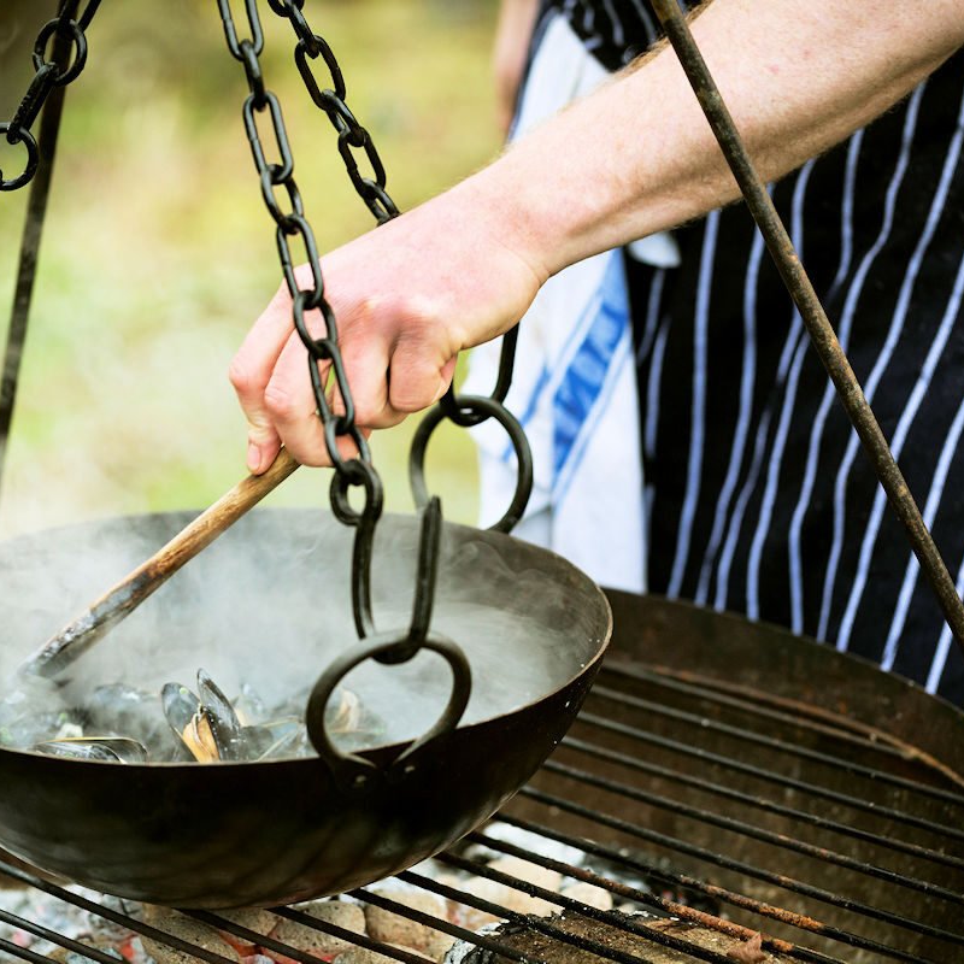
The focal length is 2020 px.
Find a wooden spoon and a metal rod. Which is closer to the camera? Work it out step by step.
Wooden spoon: pixel (154, 570), depth ≈ 83.5 cm
Metal rod: pixel (23, 295), depth ≈ 102.6 cm
Compare the depths: 83.5 < 102.6
Closer to the camera: wooden spoon
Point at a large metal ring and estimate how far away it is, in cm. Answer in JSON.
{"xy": [404, 763], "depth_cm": 71.5}
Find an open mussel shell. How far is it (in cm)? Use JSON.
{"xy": [95, 748], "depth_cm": 81.3}
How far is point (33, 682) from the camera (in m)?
0.876
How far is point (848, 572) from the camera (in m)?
1.087
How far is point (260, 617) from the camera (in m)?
0.974
